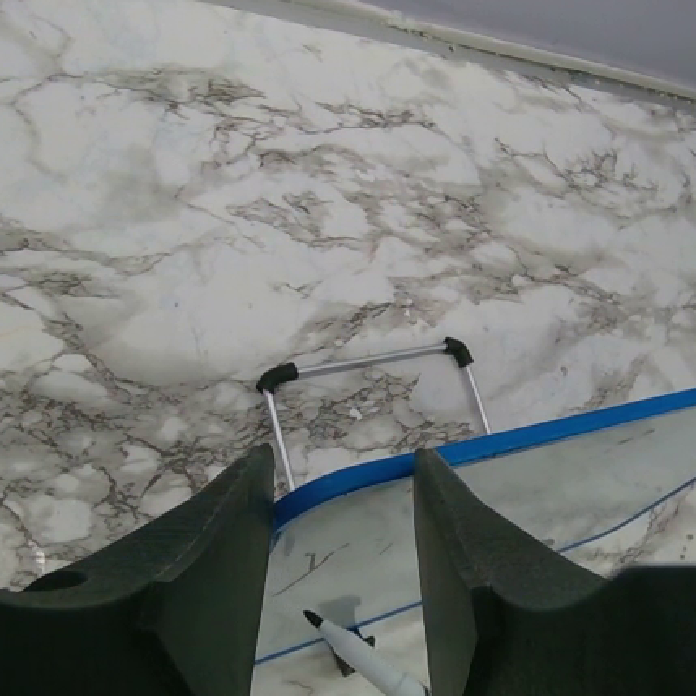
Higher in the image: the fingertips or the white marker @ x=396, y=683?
The fingertips.
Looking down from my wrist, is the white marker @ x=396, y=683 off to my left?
Nope.
